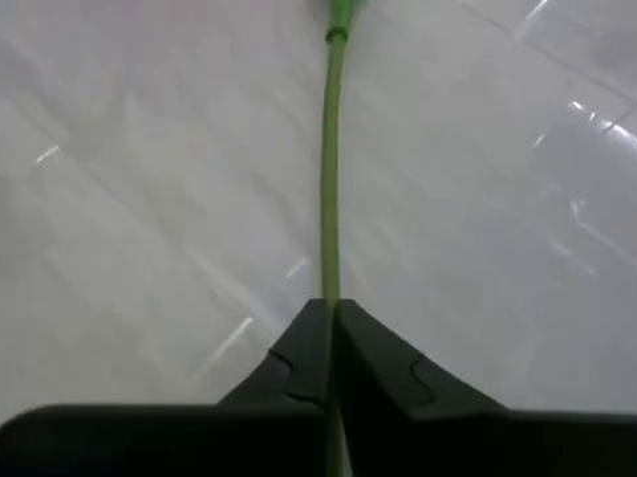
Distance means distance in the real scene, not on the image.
pixel [457, 114] → pixel [28, 236] length - 0.14 meters
pixel [608, 104] distance from viewpoint - 0.16 meters
the thin stem at [332, 159] depth value - 0.14 meters
distance the thin stem at [332, 159] to pixel [608, 104] - 0.11 meters
pixel [145, 39] observed depth - 0.15 meters
pixel [457, 114] distance from viewpoint - 0.15 meters
pixel [508, 235] depth from viewpoint - 0.13 meters
